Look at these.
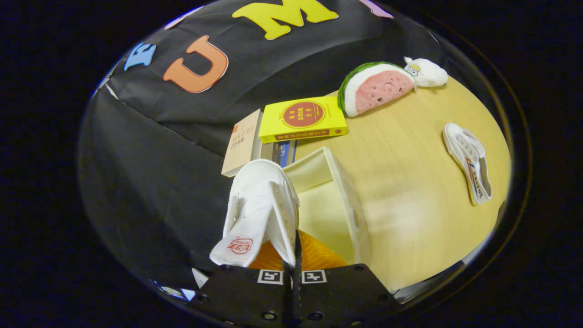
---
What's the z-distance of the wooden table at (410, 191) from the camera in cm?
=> 25.5 cm from the camera.
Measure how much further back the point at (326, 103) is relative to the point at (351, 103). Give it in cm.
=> Depth difference is 8.1 cm.
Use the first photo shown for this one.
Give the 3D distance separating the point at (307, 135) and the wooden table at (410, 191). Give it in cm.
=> Looks like 33.2 cm.
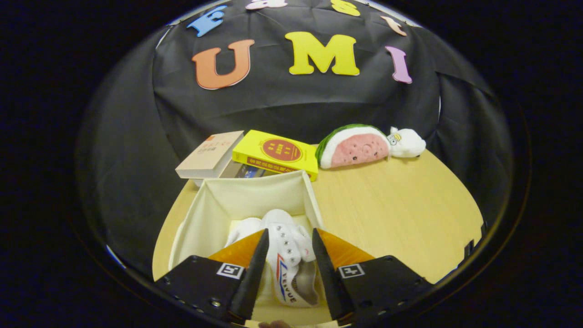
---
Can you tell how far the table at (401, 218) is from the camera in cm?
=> I'd estimate 28.6 cm.
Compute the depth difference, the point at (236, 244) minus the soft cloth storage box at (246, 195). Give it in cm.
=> Looks like -14.9 cm.
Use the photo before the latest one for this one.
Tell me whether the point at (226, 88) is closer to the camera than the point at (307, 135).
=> No
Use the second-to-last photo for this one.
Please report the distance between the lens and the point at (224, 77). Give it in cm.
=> Estimated at 48.2 cm.
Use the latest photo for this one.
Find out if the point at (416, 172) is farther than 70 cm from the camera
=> No
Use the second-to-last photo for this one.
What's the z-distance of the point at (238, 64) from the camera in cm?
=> Close to 44.0 cm.
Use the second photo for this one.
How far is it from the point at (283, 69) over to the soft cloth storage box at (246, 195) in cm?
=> Roughly 64.5 cm.
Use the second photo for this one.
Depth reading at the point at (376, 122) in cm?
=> That's 71.4 cm.
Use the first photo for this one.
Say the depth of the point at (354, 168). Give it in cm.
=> Maybe 36.0 cm.
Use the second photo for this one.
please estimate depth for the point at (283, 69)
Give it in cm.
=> Looks like 53.1 cm.
